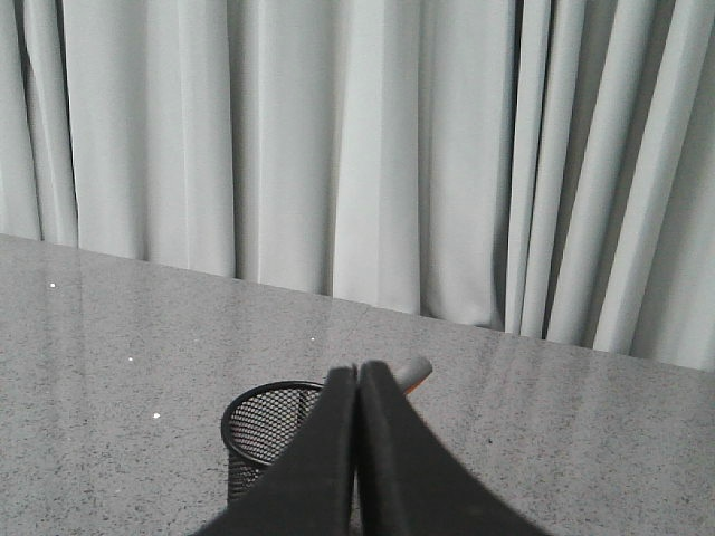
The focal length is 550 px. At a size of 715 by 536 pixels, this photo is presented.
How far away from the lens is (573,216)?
2.311ft

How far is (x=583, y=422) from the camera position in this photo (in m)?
0.54

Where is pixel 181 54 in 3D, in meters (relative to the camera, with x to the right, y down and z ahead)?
(-0.241, -0.271, 0.737)

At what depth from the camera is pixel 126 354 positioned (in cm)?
58.3

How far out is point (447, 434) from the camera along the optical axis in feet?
1.64

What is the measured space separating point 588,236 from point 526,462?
33.9cm

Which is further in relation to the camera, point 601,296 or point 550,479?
point 601,296

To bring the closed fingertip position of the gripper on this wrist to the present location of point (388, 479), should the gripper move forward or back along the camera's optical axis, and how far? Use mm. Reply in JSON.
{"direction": "back", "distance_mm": 45}

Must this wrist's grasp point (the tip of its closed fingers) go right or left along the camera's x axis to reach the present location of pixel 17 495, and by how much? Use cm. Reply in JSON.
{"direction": "left", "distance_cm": 24.1}

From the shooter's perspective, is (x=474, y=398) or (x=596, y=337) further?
(x=596, y=337)

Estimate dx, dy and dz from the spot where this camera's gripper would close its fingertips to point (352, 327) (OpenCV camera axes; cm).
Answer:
(-1.3, 5.9, 57.9)

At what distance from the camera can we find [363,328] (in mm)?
695

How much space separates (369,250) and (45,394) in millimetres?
411

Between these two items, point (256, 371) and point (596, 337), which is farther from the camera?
point (596, 337)

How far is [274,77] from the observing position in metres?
0.71

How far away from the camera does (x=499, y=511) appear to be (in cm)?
6.4

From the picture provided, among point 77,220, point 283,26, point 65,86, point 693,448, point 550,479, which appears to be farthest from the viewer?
point 77,220

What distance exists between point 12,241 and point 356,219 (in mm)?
587

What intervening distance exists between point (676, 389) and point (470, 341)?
232mm

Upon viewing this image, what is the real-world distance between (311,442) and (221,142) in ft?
2.42

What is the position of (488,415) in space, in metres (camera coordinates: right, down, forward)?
(0.124, 0.156, 0.535)

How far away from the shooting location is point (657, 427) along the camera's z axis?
545 millimetres

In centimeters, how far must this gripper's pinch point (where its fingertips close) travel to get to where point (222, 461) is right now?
36.3

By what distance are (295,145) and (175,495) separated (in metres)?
0.47

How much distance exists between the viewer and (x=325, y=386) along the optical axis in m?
0.10

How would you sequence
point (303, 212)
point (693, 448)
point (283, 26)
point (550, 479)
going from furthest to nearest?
point (303, 212) → point (283, 26) → point (693, 448) → point (550, 479)

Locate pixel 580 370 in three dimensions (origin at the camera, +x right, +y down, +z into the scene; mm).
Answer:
(256, 133, 644)
